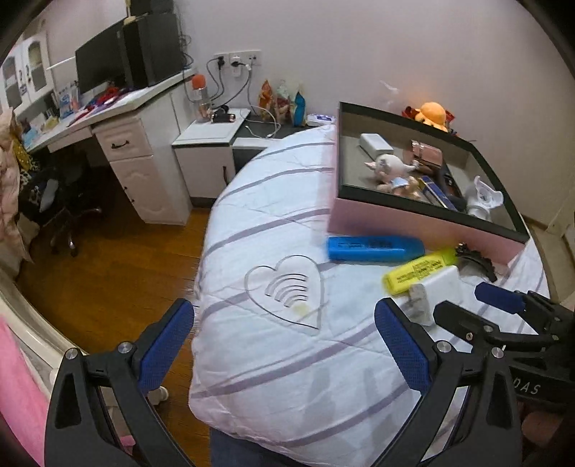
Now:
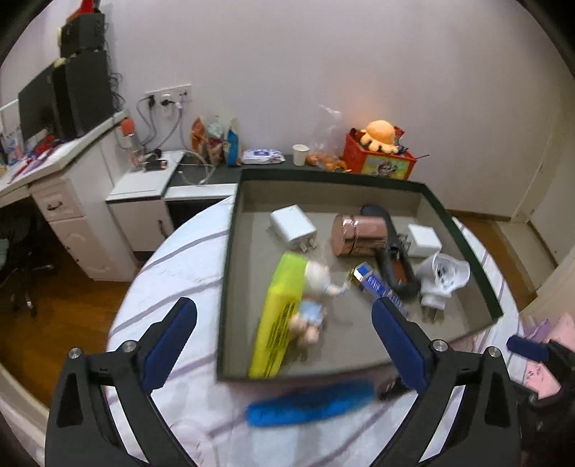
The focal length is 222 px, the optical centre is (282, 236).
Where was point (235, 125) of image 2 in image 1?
[302, 90]
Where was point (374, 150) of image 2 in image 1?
[428, 125]
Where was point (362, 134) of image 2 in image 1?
[416, 112]
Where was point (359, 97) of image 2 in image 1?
[416, 79]
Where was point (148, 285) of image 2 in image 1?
[263, 168]
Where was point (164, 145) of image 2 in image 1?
[230, 103]
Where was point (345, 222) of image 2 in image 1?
[414, 143]
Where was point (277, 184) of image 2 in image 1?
[364, 119]
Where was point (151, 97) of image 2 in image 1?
[220, 58]
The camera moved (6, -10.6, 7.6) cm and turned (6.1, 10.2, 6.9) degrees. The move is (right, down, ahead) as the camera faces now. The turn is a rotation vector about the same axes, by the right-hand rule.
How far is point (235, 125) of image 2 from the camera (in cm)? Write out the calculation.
In image 1: (302, 90)
Lens distortion: too large to triangulate
Estimated depth ≈ 90.7 cm
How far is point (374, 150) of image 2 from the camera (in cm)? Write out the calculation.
In image 1: (428, 125)
Lens distortion: too large to triangulate
Estimated depth ≈ 87.9 cm
